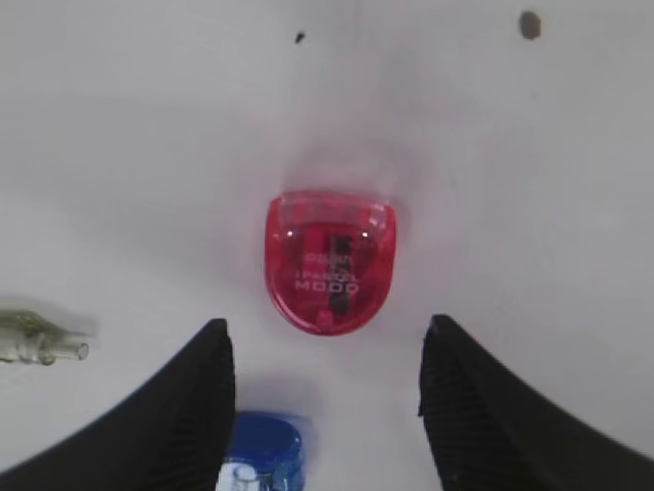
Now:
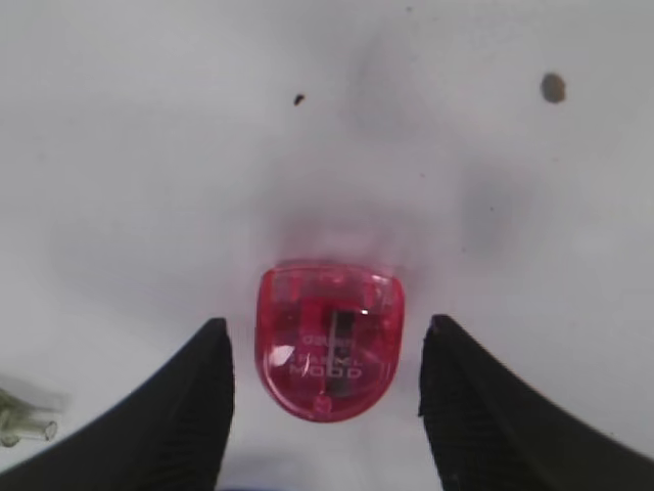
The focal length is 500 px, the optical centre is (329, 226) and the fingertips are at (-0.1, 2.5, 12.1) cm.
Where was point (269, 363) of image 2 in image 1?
[277, 280]
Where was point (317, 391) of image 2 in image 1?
[320, 305]
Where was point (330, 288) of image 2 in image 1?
[331, 214]
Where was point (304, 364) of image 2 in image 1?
[307, 280]
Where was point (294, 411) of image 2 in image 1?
[300, 325]
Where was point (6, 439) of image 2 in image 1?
[44, 358]
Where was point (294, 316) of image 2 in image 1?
[299, 238]
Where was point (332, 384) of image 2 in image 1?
[333, 298]
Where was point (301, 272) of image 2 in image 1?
[305, 200]
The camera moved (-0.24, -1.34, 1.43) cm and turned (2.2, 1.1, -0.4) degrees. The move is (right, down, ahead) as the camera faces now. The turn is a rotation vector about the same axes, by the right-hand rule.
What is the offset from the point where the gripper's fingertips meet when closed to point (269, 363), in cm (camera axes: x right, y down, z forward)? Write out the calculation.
Same point in image 1: (277, 280)
Lens distortion: small
Corrected for the turn = (277, 280) rotated by (-2.2, -1.1, 0.4) degrees = (267, 299)
Parallax in y = 299 - 363 = -64 px
Pixels from centre = 299 - 226 = 73 px
Depth = (focal length * move down - pixels from centre * move ahead) / parallax = (500 * (-1.34) - 73 * 1.43) / (-64) = (-670 - 104.39) / (-64) = -774.39 / (-64) = 12.1 cm
Right of the camera = (x - centre x) * depth / focal length = (269 - 329) * 12.1 / 500 = -1.5 cm
Down from the camera = (y - centre y) * depth / focal length = (363 - 226) * 12.1 / 500 = 3.3 cm
From the fingertips = (right, down, depth) - fingertips = (-1.5, 3.3, 12.1) - (-0.1, 2.5, 12.1) = (-1.4, 0.8, 0.0) cm
Is that point where the fingertips would close? yes
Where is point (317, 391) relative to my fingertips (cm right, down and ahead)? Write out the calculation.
Same point in image 1: (320, 305)
Lens distortion: small
Corrected for the turn = (320, 305) rotated by (-2.2, -1.1, 0.4) degrees = (310, 325)
Parallax in y = 325 - 391 = -66 px
Pixels from centre = 325 - 226 = 99 px
Depth = (focal length * move down - pixels from centre * move ahead) / parallax = (500 * (-1.34) - 99 * 1.43) / (-66) = (-670 - 141.57) / (-66) = -811.57 / (-66) = 12.3 cm
Right of the camera = (x - centre x) * depth / focal length = (317 - 329) * 12.3 / 500 = -0.3 cm
Down from the camera = (y - centre y) * depth / focal length = (391 - 226) * 12.3 / 500 = 4.1 cm
From the fingertips = (right, down, depth) - fingertips = (-0.3, 4.1, 12.3) - (-0.1, 2.5, 12.1) = (-0.2, 1.6, 0.2) cm
Is that point where the fingertips would close? maybe
